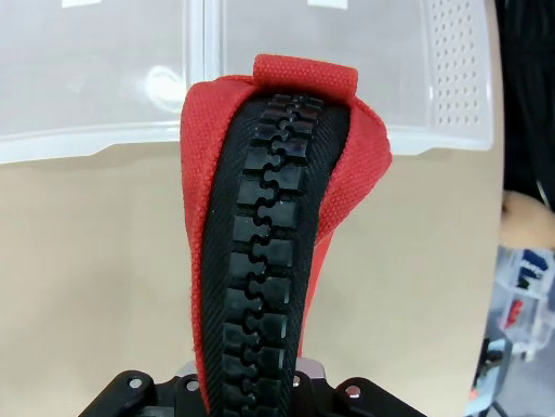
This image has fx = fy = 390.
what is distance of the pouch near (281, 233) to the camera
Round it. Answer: Around 7 cm.
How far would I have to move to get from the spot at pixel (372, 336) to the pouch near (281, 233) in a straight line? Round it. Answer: Around 32 cm.
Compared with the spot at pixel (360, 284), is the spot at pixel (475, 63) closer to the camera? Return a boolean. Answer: True
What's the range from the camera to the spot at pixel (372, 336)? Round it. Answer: Around 36 cm.
